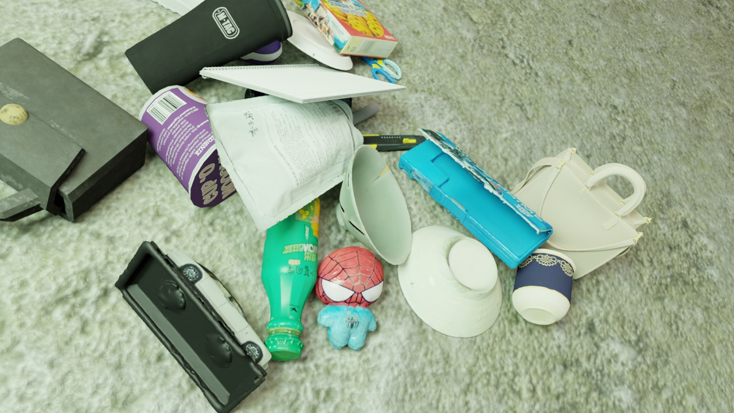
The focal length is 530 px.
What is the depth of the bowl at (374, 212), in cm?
73.0
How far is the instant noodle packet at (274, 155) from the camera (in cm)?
66.9
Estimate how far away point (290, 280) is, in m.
0.611
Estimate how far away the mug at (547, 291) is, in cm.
79.1
